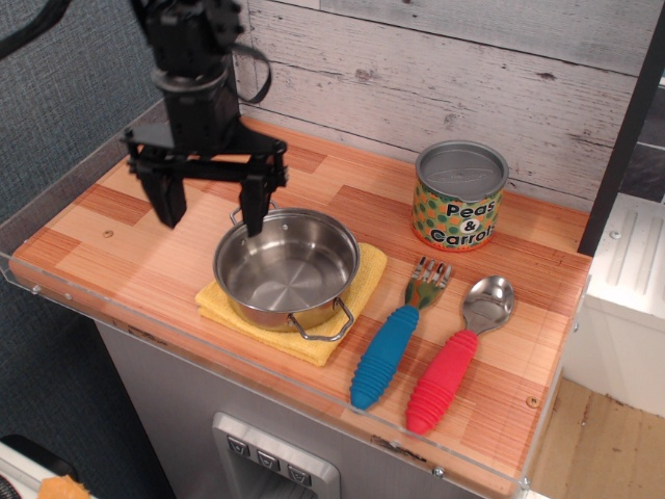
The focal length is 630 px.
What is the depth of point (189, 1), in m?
0.33
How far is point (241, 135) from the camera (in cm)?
38.3
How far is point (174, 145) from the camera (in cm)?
37.5
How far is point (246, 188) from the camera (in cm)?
38.3
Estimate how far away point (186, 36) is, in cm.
32.4
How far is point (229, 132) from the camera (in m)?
0.39
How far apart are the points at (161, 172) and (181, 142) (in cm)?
3.0
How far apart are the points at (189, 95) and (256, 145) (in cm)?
5.3
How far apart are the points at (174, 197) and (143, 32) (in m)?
0.11
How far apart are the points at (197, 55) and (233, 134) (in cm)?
6.4
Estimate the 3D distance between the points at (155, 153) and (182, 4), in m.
0.10
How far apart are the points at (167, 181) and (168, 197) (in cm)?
1.1
